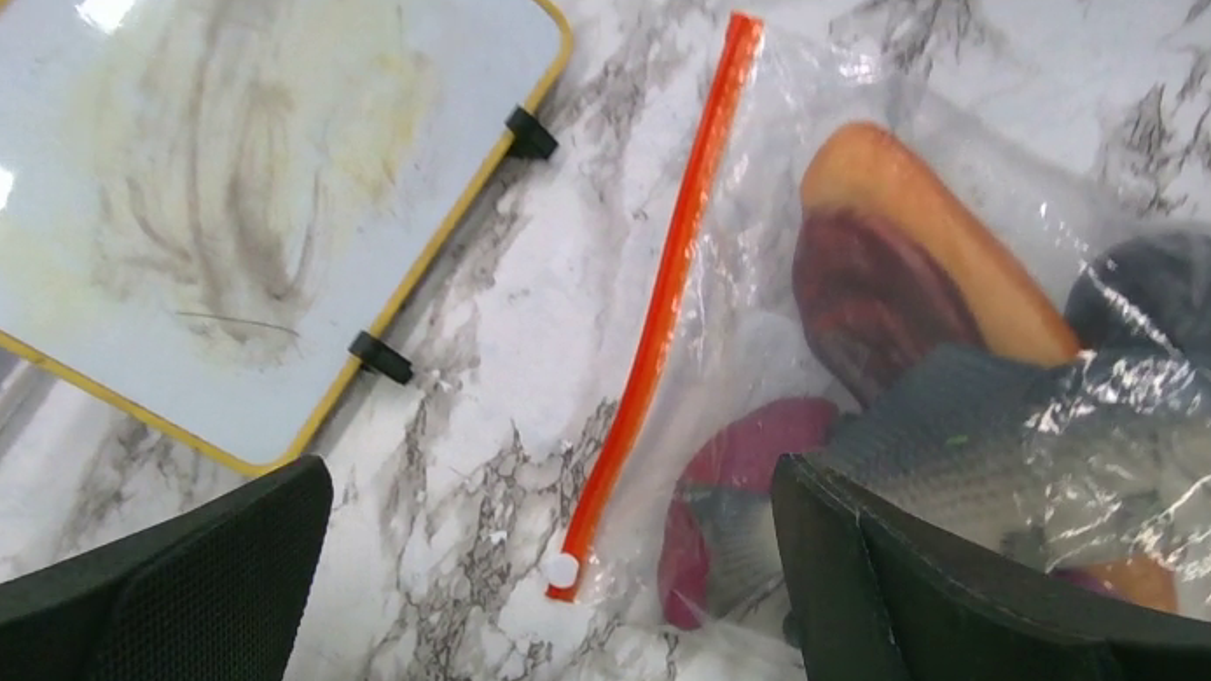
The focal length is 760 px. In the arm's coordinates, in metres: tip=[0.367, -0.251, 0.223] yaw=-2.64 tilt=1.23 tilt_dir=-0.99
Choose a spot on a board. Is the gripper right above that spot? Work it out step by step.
Board: pixel (161, 184)
Going straight down, the gripper lands at: (655, 562)
Offset right in the image ≈ -0.214 m
Offset up in the image ≈ 0.167 m
Image right, in the arm's axes = (cos(yaw), sin(yaw)) = (cos(-2.64), sin(-2.64)) = (-0.877, -0.481)
Image up, in the arm's axes = (-sin(yaw), cos(yaw)) = (0.481, -0.877)
Move = offset right × image right + offset up × image up = -0.214 × (-0.877, -0.481) + 0.167 × (0.481, -0.877) = (0.268, -0.044) m
Goal = tip + move = (0.367, -0.251) + (0.268, -0.044) = (0.635, -0.295) m
Distance to move = √(0.268² + (-0.044)²) = 0.272 m
Lined up (within 0.02 m)? 0.272 ≥ 0.02, so no
